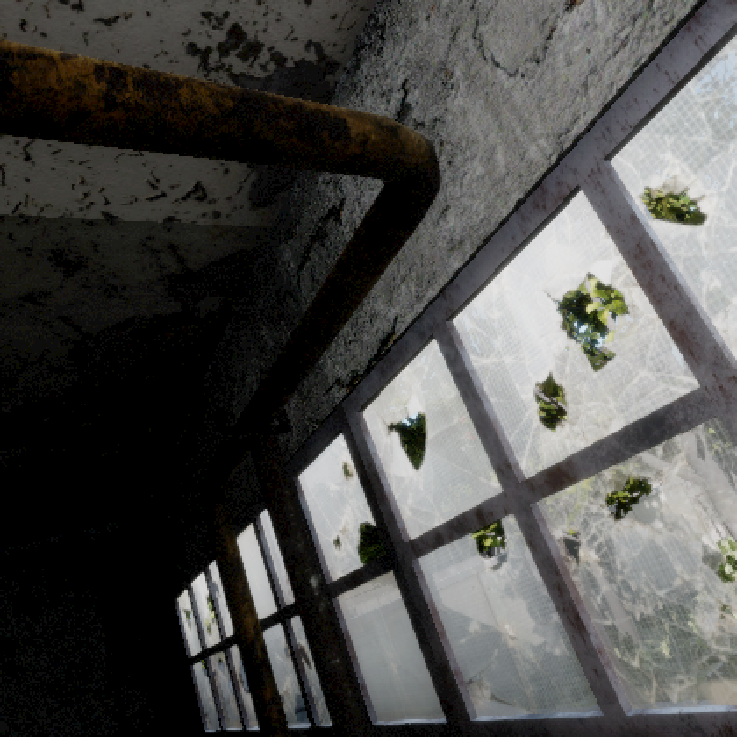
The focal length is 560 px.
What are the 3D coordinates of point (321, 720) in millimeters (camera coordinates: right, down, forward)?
(-457, 3613, 5749)

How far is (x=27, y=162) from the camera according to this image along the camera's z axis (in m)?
3.81

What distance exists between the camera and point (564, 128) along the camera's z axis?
2.50m

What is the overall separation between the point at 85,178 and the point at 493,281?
293 centimetres

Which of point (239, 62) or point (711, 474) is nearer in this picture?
point (239, 62)

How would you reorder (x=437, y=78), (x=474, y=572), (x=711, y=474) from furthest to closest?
1. (x=474, y=572)
2. (x=711, y=474)
3. (x=437, y=78)

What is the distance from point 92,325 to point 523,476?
4.44 metres

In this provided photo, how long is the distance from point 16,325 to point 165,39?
10.1 feet

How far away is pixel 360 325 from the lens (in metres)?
4.11

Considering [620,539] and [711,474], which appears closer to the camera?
[711,474]

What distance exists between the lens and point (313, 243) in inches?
180

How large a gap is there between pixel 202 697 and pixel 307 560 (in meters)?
9.54

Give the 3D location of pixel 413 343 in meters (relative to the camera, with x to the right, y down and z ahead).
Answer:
(0.31, -0.16, 3.67)

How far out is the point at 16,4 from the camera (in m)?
3.00

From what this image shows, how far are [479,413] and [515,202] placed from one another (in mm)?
1176

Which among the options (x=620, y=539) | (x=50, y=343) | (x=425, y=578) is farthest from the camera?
(x=620, y=539)

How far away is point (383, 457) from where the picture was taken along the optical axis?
14.1 ft

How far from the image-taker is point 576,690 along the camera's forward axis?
12.4 m

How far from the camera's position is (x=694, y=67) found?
205cm

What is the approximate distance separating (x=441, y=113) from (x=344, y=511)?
1768cm

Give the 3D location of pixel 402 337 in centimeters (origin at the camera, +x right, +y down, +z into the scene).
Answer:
(24, -20, 377)

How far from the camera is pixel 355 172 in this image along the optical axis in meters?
1.20
